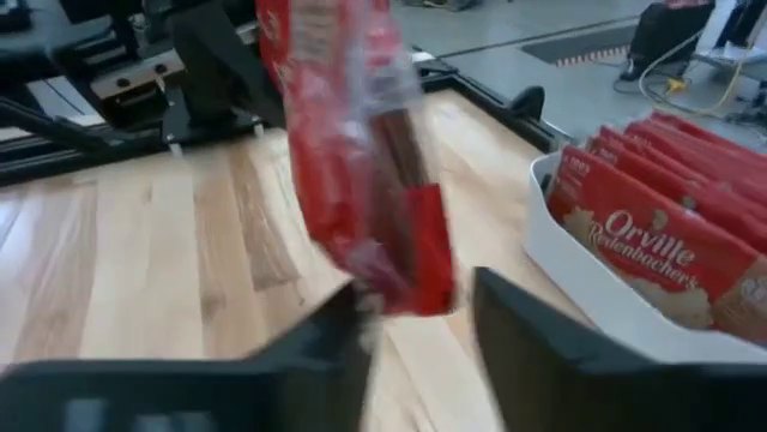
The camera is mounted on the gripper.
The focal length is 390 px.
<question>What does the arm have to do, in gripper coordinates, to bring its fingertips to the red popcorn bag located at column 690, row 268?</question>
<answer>right by 16.8 cm, down by 5.2 cm and forward by 10.7 cm</answer>
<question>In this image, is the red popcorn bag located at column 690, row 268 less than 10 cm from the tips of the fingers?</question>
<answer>no</answer>
